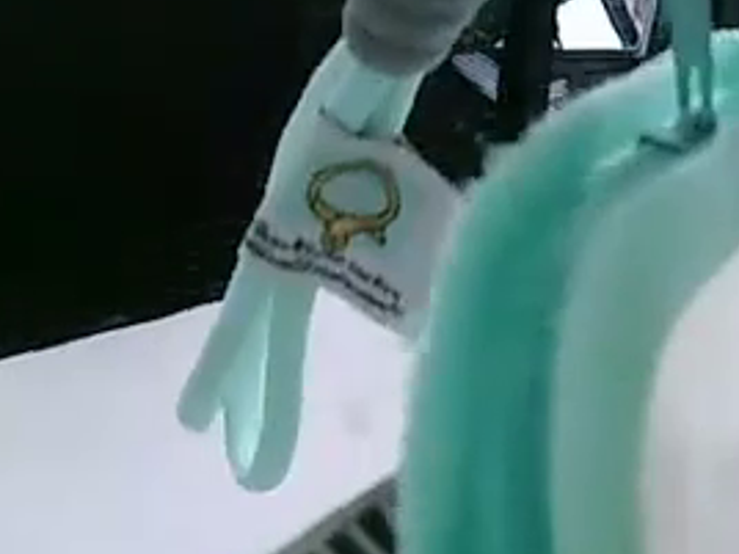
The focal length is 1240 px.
Estimate the depth separation of point (191, 122) relative to point (103, 425). Tell me briefly. Answer: The extra depth of point (191, 122) over point (103, 425) is 27.7 centimetres.
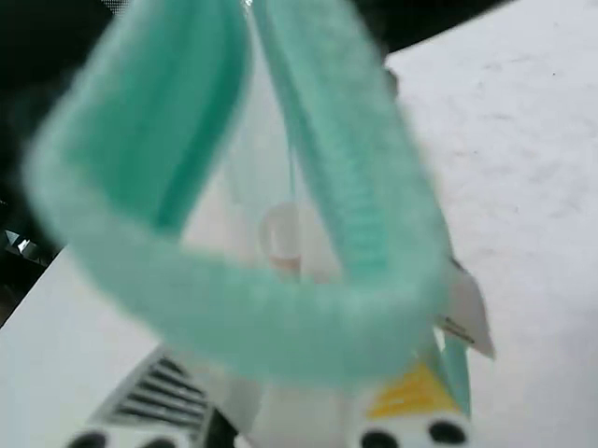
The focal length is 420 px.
Estimate the depth separation of point (461, 43) relative to point (485, 165). Tell me briefly. Answer: The extra depth of point (461, 43) over point (485, 165) is 6.7 centimetres.
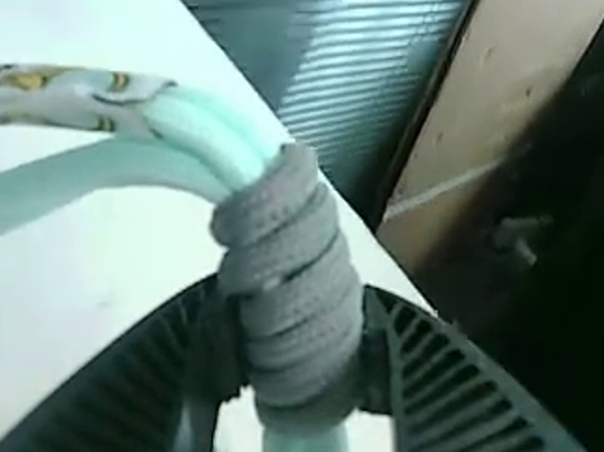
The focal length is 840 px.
Estimate the depth separation of point (423, 4) relative to the strap at (2, 114). Tell me briefly. Answer: The extra depth of point (423, 4) over the strap at (2, 114) is 101.4 centimetres.
